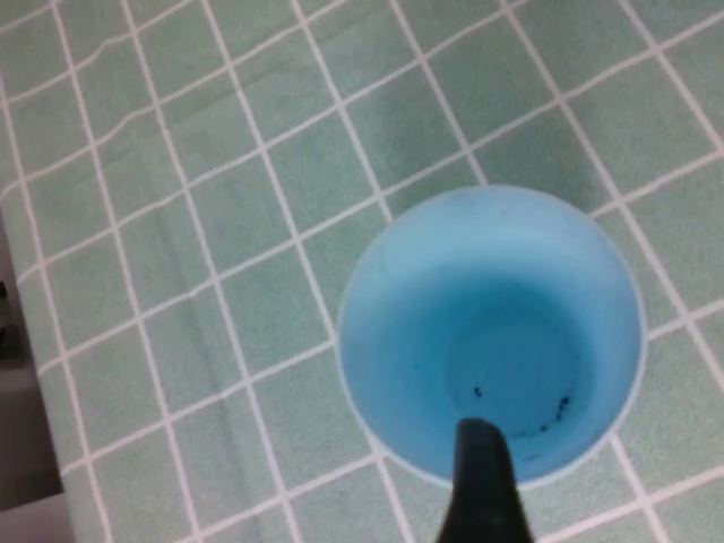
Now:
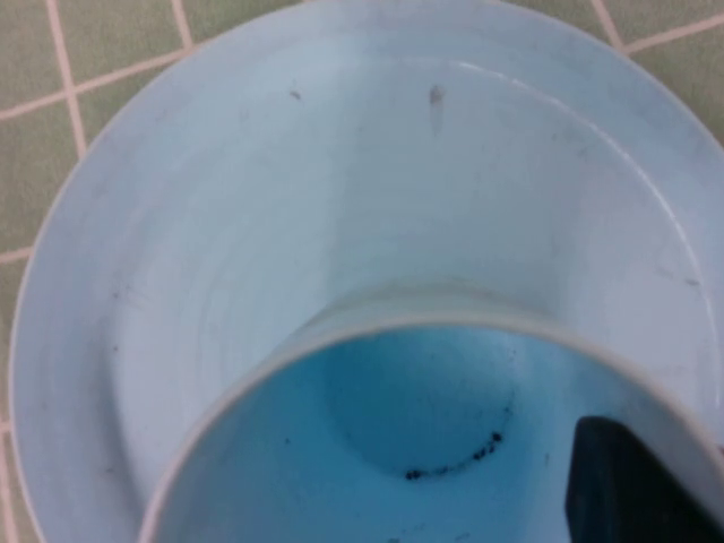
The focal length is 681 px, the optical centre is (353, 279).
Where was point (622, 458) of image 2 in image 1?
on the gripper
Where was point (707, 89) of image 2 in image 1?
out of view
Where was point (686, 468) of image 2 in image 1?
on the gripper
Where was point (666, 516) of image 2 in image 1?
on the gripper
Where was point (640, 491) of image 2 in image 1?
on the gripper
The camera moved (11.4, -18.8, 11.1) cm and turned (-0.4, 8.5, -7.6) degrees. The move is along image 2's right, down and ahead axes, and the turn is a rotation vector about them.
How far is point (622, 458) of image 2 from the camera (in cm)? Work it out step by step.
Same point in image 1: it moves with the camera, so can't triangulate
Depth ~ 9.7 cm
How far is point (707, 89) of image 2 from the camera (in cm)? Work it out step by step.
Same point in image 1: out of view, so can't triangulate
Depth ~ 21.5 cm
